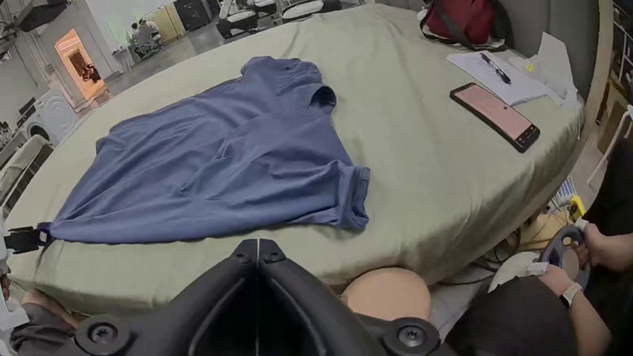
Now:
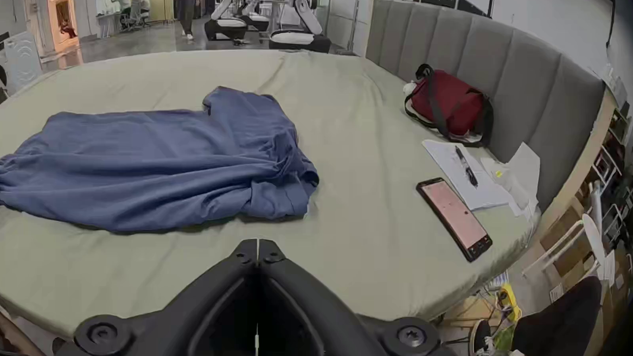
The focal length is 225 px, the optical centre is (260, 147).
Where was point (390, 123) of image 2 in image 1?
[411, 49]
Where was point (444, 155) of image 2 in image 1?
[470, 62]
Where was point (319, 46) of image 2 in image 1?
[330, 8]
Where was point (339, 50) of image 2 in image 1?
[352, 6]
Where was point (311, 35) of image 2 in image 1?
[320, 1]
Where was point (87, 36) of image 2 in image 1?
[110, 75]
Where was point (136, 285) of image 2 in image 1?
[207, 238]
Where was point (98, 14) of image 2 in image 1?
[113, 52]
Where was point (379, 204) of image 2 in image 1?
[416, 116]
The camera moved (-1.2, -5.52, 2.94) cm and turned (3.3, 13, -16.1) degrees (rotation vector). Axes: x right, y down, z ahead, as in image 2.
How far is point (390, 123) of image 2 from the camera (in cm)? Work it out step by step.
In image 1: (411, 49)
Lens distortion: too large to triangulate
Depth ≈ 49.6 cm
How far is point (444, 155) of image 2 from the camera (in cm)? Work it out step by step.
In image 1: (470, 62)
Lens distortion: too large to triangulate
Depth ≈ 39.3 cm
